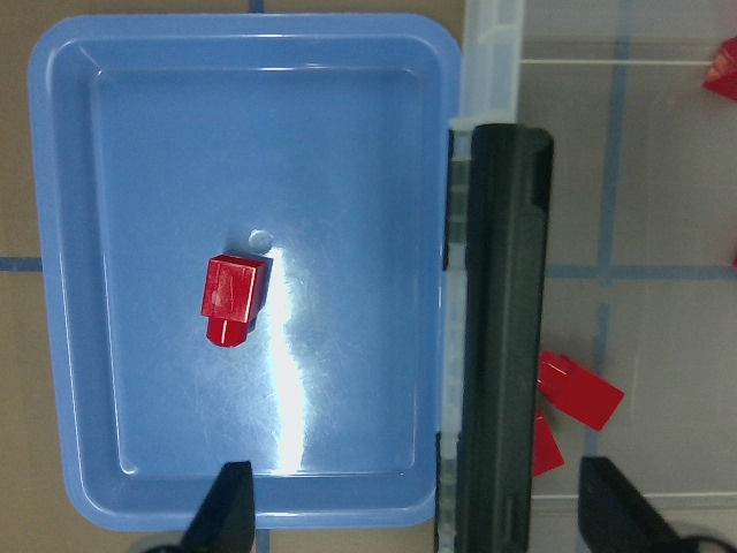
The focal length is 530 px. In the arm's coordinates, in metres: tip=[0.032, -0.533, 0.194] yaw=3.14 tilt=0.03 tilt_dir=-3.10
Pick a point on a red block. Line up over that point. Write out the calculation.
Red block: pixel (579, 392)
Where the gripper would land: (381, 325)
Offset right in the picture ≈ 0.127 m
Offset up in the picture ≈ -0.040 m
Picture right, in the arm's axes = (cos(yaw), sin(yaw)) = (cos(3.14), sin(3.14)) = (-1.000, 0.002)
Picture up, in the arm's axes = (-sin(yaw), cos(yaw)) = (-0.002, -1.000)
Move = offset right × picture right + offset up × picture up = 0.127 × (-1.000, 0.002) + (-0.040) × (-0.002, -1.000) = (-0.127, 0.040) m
Target = tip + move = (0.032, -0.533) + (-0.127, 0.040) = (-0.095, -0.493) m
Distance to move = √((-0.127)² + 0.040²) = 0.133 m
Lined up before the move (within 0.02 m)? 0.133 ≥ 0.02, so no
